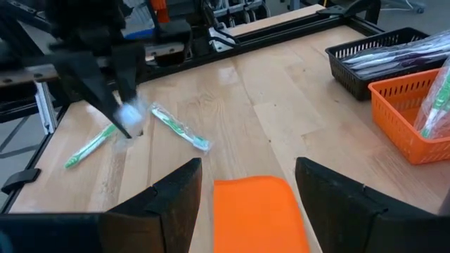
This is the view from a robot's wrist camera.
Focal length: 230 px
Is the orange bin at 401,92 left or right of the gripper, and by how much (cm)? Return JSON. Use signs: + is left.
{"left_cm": -23.0}
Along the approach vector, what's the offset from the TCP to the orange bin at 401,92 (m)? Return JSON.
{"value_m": 0.212}
